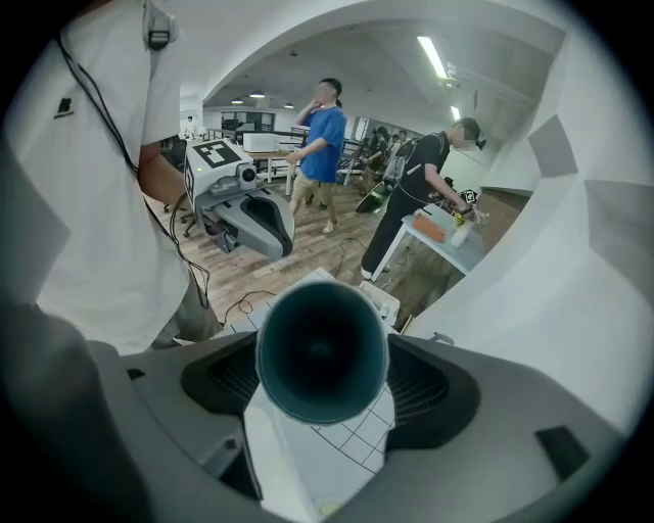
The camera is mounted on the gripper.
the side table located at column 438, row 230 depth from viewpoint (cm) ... 96.7
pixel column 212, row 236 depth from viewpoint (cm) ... 18.6
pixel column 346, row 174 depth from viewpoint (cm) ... 366.0
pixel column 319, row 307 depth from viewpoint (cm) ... 10.4
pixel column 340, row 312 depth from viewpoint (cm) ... 10.2
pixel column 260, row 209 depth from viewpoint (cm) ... 19.6
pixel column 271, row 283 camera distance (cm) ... 134.9
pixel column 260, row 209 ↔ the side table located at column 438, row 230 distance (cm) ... 121.3
